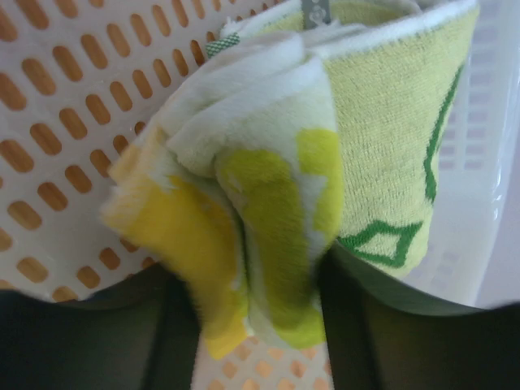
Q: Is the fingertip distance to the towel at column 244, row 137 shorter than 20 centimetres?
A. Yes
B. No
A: A.
